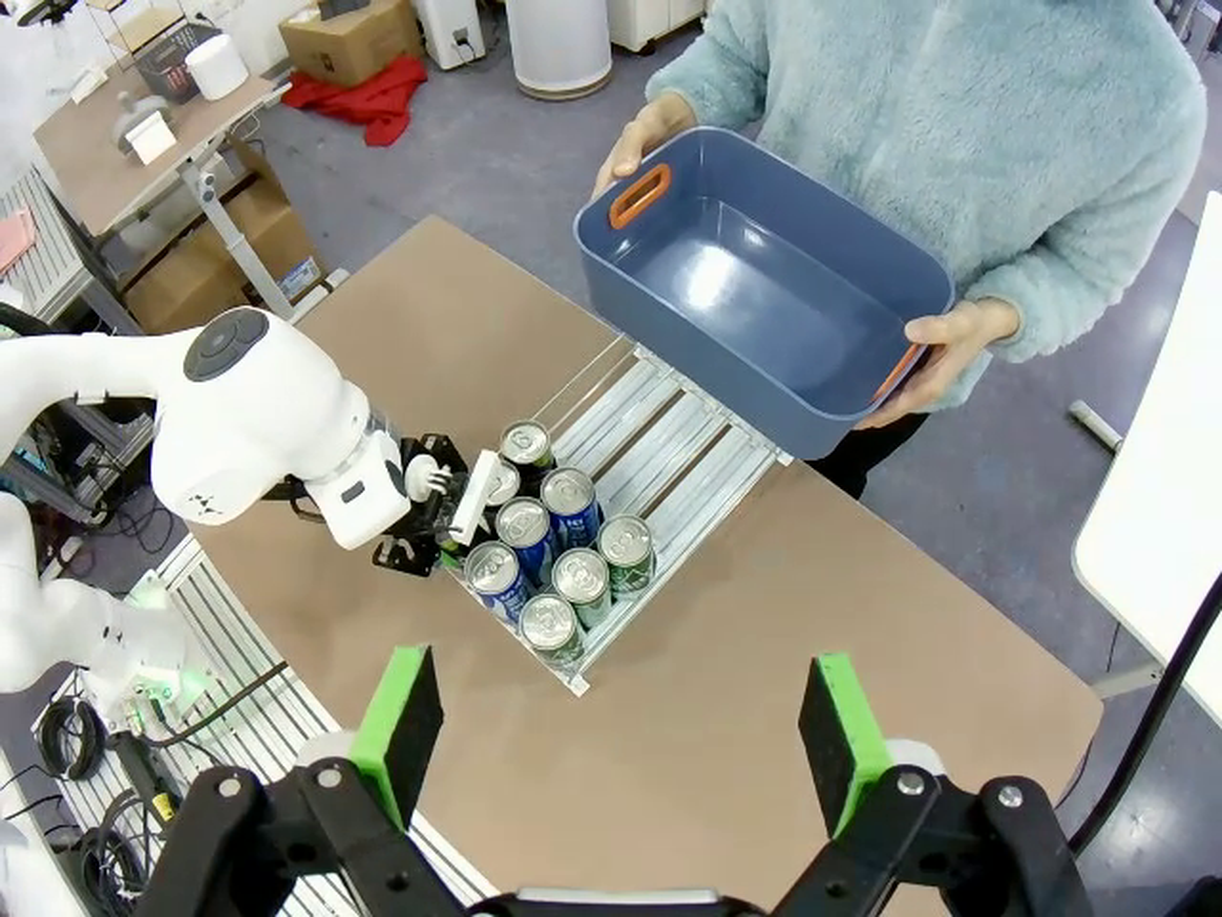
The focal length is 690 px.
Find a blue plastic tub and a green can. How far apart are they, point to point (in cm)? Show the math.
Blue plastic tub: at (728, 262), depth ≈ 66.0 cm
Green can: at (625, 539), depth ≈ 63.3 cm
Offset in the image plane ≈ 29.1 cm
Depth offset = 66.0 - 63.3 = 2.7 cm
Distance = √(offset in the image plane² + depth offset²) = √(29.1² + 2.7²) = 29.2 cm
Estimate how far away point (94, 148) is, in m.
1.409
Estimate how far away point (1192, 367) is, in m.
0.845
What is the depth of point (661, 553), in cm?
76.8
